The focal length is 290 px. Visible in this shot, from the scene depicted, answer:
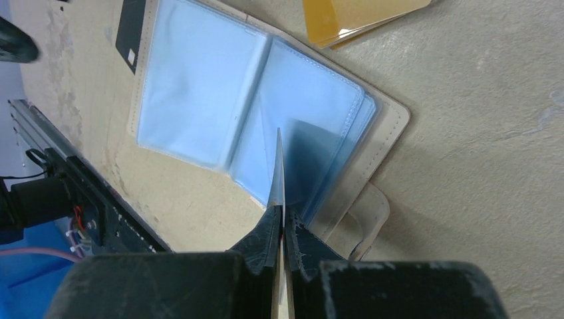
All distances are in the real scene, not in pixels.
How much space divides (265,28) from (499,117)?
0.119 metres

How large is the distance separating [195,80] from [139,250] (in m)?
0.259

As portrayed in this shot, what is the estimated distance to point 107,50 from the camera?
0.932 ft

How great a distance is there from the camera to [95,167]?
0.379 metres

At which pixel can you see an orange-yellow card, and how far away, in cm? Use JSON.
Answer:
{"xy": [359, 16], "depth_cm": 11.9}

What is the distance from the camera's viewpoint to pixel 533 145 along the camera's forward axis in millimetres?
103

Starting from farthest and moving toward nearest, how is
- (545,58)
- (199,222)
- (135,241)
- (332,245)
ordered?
(135,241), (199,222), (332,245), (545,58)

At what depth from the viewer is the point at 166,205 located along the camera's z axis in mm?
280

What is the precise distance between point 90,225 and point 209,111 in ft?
1.075

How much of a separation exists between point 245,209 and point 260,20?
0.123 meters

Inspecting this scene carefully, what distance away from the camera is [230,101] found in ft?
0.561

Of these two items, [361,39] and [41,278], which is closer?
[361,39]

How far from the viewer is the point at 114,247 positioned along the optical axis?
1.261 feet

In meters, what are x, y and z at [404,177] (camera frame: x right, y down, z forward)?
(0.054, 0.006, 0.133)

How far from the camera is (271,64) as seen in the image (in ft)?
0.506

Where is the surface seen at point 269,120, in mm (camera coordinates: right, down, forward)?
(-10, -24, 164)

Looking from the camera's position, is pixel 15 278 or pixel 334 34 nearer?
pixel 334 34

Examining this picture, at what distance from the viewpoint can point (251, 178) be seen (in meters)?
0.185
